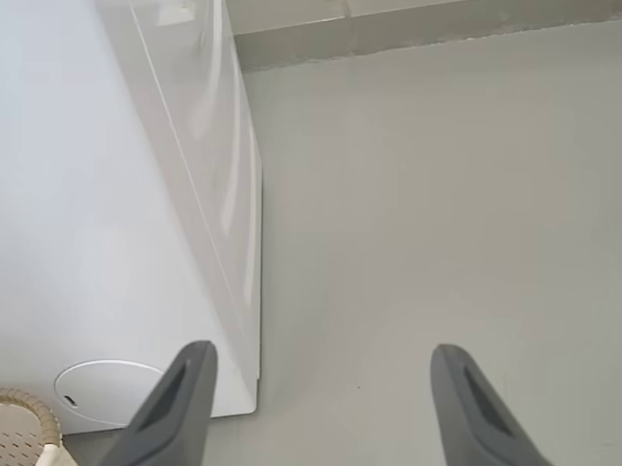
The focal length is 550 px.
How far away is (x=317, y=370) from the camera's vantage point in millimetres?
525

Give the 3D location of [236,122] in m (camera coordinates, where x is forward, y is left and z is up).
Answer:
(0.568, 0.076, 0.113)

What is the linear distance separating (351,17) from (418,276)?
526 millimetres

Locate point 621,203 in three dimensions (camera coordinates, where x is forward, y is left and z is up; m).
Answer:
(0.638, -0.360, 0.033)

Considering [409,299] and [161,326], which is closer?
[161,326]

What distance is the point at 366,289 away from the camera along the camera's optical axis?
0.594 meters

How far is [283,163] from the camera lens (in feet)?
2.583

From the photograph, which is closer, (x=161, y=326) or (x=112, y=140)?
(x=112, y=140)

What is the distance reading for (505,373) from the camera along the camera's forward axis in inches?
19.53

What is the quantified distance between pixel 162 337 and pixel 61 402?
134mm

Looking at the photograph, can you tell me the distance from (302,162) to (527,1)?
53.3 centimetres

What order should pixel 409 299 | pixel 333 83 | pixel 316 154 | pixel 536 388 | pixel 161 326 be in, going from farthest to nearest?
pixel 333 83, pixel 316 154, pixel 409 299, pixel 536 388, pixel 161 326

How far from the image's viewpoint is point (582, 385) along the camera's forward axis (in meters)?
0.477

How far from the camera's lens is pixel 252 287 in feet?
1.733

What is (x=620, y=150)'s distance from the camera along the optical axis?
0.711m

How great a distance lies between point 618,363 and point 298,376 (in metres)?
0.293

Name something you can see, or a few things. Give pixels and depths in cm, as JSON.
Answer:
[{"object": "white front-loading washing machine", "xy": [43, 205], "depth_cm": 30.9}, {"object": "low ledge", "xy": [594, 16], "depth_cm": 100.1}]

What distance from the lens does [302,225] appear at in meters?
0.682
